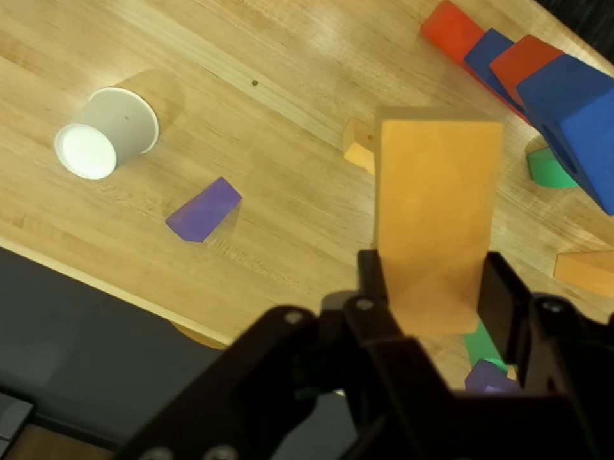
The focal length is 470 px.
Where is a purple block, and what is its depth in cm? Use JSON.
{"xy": [203, 211], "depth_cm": 56.3}
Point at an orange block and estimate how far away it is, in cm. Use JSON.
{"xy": [439, 218], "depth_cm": 15.8}
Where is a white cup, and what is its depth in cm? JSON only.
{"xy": [125, 124], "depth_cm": 47.6}
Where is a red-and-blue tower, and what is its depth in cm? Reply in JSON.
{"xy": [576, 108], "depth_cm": 24.8}
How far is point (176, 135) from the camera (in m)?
0.543
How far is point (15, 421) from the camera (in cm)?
205.0
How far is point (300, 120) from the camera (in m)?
0.532
